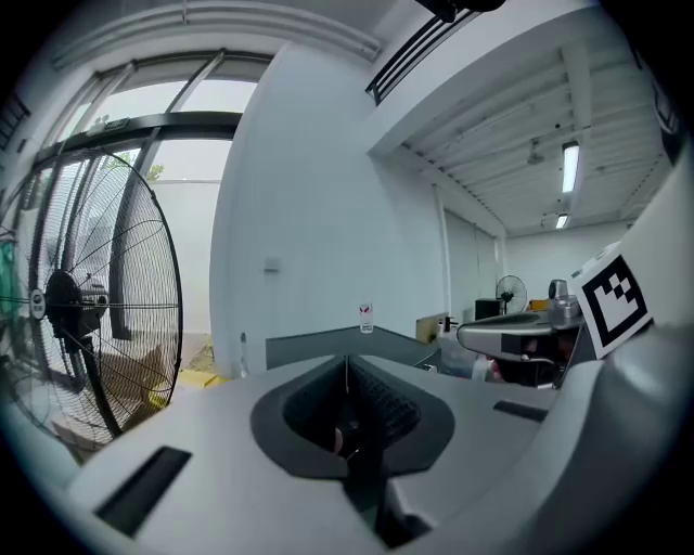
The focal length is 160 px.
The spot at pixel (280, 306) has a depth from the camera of 105.4 cm.
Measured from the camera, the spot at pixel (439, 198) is 201.8 cm away.
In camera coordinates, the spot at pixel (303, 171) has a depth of 119.0 cm.
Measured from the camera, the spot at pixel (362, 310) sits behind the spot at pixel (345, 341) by 13.0 cm.
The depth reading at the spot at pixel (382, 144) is 135.8 cm.
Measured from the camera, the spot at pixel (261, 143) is 104.3 cm away.
